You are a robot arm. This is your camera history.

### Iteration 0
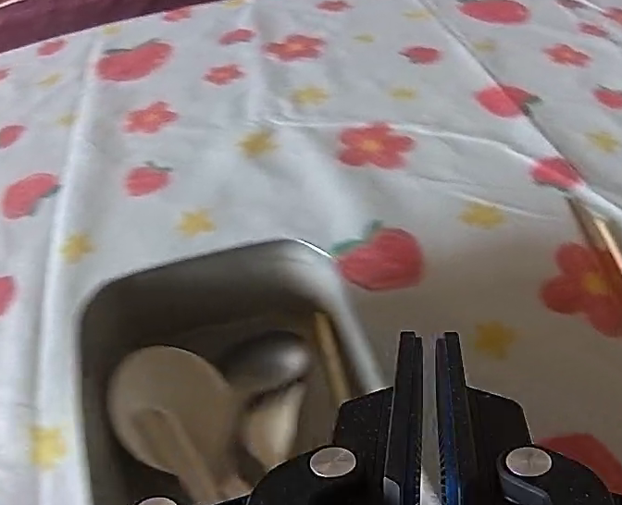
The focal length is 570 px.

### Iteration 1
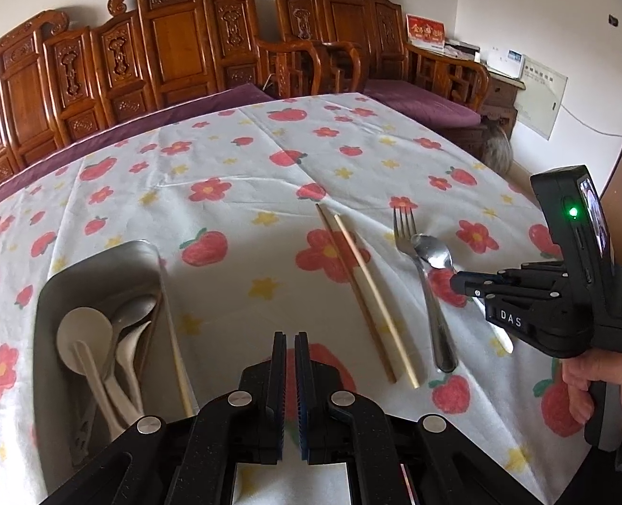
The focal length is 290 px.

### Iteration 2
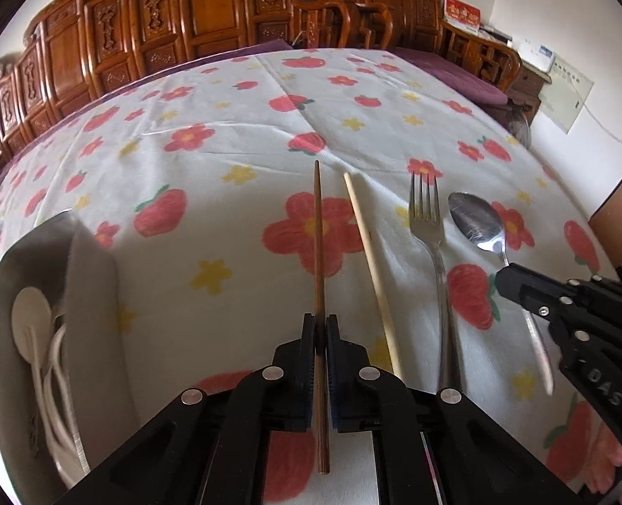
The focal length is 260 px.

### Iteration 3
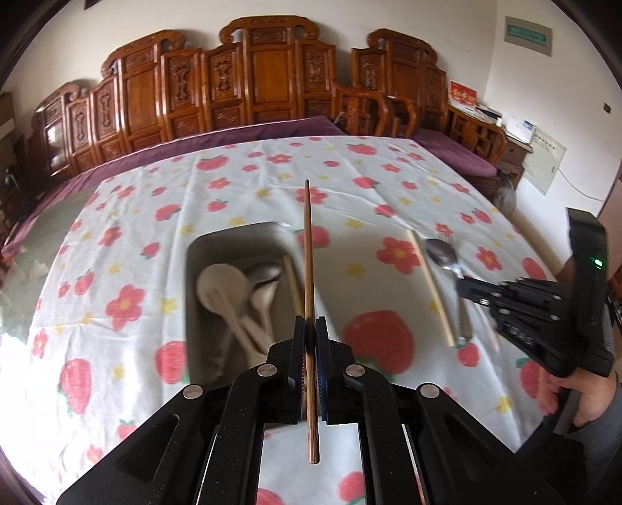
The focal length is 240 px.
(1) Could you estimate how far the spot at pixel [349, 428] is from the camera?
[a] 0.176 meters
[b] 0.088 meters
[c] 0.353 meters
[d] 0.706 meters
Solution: a
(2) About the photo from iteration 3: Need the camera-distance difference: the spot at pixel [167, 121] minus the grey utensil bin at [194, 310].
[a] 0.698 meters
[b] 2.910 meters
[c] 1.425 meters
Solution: a
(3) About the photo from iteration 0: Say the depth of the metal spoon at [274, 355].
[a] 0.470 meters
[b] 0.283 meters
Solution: b
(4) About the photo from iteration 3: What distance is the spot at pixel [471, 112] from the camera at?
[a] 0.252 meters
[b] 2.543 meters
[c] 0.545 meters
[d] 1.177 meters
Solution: d
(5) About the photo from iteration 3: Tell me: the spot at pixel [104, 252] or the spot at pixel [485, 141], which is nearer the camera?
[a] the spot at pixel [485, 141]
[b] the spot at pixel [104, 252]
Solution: b
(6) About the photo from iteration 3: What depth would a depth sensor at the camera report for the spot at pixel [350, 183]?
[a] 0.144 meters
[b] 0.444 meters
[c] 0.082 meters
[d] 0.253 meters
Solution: b
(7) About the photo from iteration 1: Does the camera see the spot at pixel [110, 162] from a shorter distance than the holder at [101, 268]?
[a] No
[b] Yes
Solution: a
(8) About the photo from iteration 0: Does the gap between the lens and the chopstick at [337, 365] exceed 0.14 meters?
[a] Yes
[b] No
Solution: a
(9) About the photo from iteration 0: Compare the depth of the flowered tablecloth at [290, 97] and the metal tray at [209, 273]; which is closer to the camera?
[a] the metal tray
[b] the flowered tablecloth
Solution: a
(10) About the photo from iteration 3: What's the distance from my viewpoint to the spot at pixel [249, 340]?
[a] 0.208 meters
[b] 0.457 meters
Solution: a
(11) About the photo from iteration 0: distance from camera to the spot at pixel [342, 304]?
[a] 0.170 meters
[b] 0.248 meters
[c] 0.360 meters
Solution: b
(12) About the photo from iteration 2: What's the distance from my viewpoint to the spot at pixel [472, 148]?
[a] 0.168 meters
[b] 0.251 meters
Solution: b
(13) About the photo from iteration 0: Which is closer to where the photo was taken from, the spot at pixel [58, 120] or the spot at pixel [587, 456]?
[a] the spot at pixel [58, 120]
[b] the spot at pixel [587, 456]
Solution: b
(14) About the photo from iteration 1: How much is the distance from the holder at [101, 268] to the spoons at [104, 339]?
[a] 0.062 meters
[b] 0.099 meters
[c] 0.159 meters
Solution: a
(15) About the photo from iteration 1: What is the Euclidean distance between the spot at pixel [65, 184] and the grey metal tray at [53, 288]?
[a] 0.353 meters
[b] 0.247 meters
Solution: a
